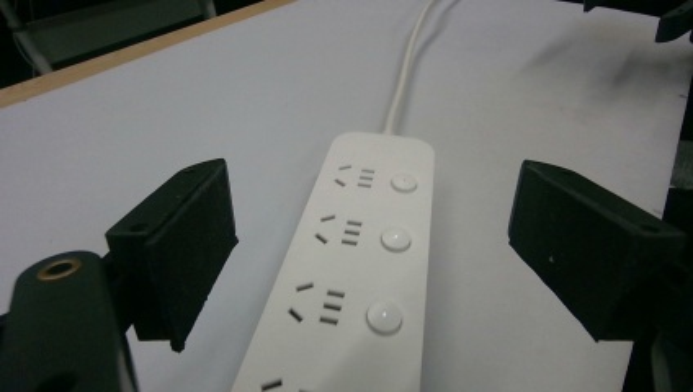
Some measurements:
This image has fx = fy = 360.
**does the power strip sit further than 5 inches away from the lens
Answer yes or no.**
yes

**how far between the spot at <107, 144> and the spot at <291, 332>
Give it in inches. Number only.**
10.1

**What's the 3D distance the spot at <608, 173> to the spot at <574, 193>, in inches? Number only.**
8.7

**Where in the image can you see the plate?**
not in the image

